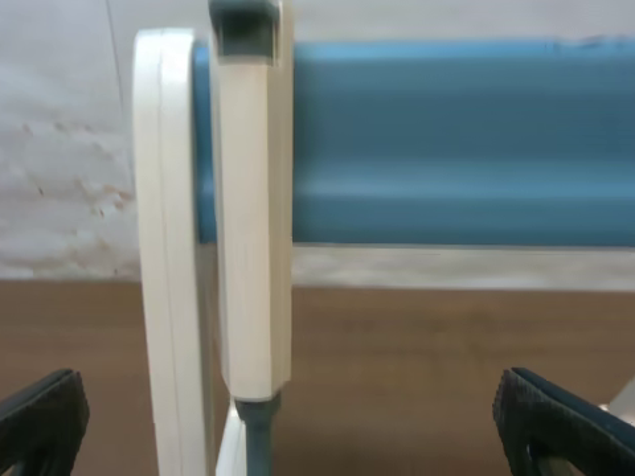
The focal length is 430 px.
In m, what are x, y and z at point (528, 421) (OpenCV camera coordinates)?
(0.042, 0.036, 0.088)

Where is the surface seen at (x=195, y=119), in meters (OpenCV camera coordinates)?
(-0.043, -0.041, 0.148)

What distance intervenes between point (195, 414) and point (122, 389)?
0.721ft

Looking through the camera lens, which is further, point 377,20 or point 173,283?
point 377,20

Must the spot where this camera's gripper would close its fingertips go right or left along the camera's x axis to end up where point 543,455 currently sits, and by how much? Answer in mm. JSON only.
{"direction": "right", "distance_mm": 48}

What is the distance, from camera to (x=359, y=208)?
155mm

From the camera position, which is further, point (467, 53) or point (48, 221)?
point (48, 221)

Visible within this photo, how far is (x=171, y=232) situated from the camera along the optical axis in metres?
0.159

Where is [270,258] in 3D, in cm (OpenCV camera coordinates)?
(-1.4, 0.6, 13.1)

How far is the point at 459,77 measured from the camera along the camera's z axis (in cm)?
14.5

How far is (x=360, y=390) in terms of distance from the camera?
0.366 m

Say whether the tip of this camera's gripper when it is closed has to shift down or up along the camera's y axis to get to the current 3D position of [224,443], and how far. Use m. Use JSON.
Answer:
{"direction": "down", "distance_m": 0.112}

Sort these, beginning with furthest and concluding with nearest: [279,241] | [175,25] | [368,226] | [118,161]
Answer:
[118,161]
[175,25]
[368,226]
[279,241]

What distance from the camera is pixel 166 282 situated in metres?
0.161

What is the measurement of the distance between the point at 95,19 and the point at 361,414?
424 mm

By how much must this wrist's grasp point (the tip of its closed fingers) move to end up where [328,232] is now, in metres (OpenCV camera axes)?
(0.010, -0.033, 0.059)

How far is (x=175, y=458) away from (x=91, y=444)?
0.174 m

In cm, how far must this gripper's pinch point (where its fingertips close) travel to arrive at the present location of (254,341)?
3.4

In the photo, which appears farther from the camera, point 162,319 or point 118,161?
point 118,161

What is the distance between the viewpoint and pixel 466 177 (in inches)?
6.07

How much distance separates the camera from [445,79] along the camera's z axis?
0.145m

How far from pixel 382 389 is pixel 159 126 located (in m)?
0.296

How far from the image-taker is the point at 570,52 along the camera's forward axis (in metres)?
0.142

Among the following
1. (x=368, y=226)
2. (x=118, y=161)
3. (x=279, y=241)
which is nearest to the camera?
(x=279, y=241)

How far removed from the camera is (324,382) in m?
0.373

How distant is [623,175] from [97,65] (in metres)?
0.432

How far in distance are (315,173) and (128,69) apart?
0.344 m
